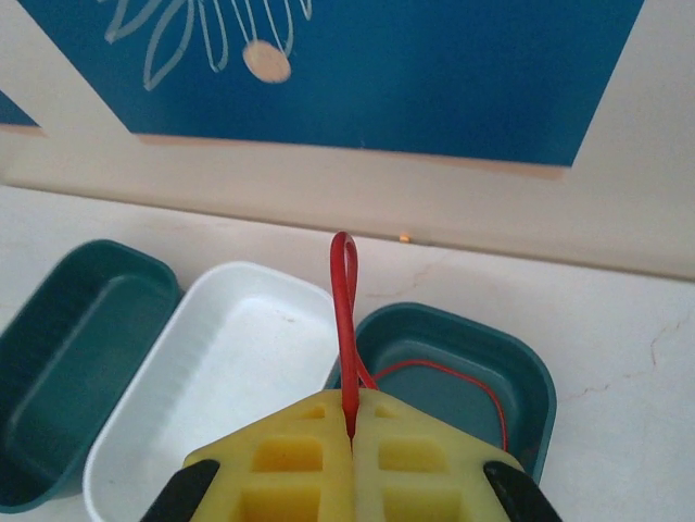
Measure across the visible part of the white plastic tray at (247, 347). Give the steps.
True span ≈ 24.0 cm
Opposite edges: (88, 457), (321, 289)
Span in the image = √((321 - 88)² + (457 - 289)²) = 287 px
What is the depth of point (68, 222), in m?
0.57
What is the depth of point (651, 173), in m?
0.31
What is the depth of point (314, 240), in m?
0.49
